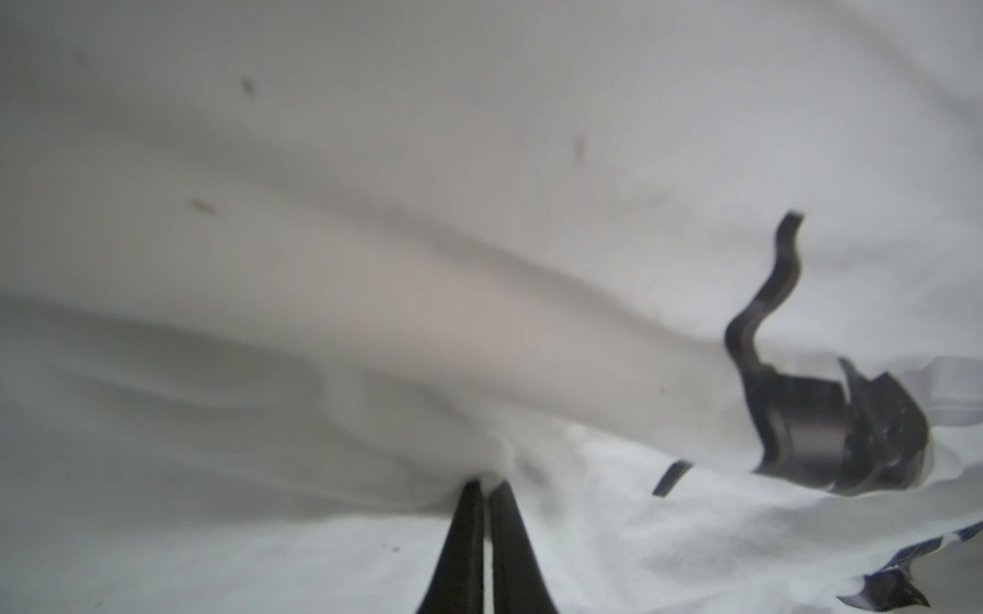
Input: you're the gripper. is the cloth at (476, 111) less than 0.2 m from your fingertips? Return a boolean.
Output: true
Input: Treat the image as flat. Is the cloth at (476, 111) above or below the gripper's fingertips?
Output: above
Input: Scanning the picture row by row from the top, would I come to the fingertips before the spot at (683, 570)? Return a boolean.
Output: true
